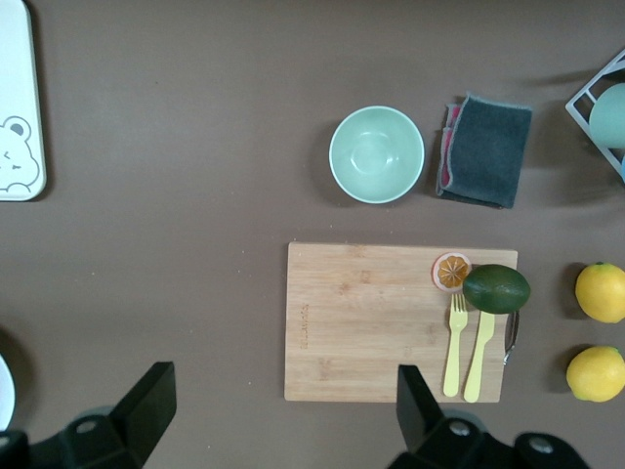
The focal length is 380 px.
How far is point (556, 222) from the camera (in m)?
0.545
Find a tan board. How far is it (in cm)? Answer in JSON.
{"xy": [367, 312], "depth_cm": 54.1}
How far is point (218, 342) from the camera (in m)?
0.557
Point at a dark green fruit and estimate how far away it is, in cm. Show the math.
Position in the image: (495, 288)
Opposite edges: (463, 288), (529, 288)
Size in pixels = 529 - 463 = 66 px
Physical size: about 8.2 cm
Distance from the camera = focal length * physical size / size in pixels = 380 * 8.2 / 66 = 47.2 cm
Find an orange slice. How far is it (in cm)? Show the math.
Position in the image: (452, 268)
Opposite edges: (441, 288), (459, 253)
Size in pixels = sqrt((459 - 441)^2 + (288 - 253)^2) = 39 px
Physical size: about 5.6 cm
Distance from the camera = focal length * physical size / size in pixels = 380 * 5.6 / 39 = 54.6 cm
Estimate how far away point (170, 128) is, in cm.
50.9
